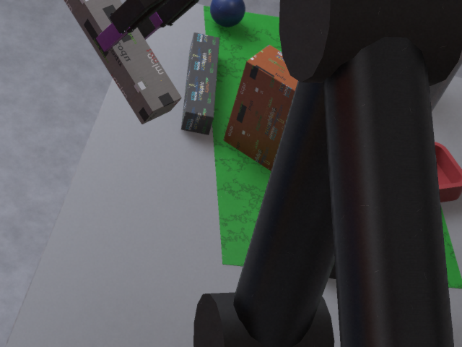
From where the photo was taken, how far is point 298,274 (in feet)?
3.22

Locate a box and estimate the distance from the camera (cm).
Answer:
(261,107), 149.8 cm

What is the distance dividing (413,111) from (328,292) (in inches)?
25.15

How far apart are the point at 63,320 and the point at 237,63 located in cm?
60.7

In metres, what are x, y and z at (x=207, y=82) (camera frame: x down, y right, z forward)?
(-0.138, -0.036, 1.607)

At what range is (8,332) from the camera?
7.723 feet

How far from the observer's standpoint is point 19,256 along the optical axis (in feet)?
8.26

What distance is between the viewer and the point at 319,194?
0.92m

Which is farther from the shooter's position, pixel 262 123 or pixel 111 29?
pixel 262 123

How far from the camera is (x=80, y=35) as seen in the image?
10.430ft

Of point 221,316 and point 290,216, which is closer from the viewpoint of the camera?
point 290,216

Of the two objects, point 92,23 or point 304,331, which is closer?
point 304,331

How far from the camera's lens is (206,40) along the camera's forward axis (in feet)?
5.52

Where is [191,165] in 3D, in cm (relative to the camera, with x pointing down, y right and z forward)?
(-1.2, -5.6, 152.1)

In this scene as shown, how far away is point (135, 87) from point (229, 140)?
40.0 centimetres

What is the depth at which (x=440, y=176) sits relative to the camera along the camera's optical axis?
5.324ft

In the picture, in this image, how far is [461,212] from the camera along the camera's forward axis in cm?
157.9

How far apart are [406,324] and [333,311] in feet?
2.09
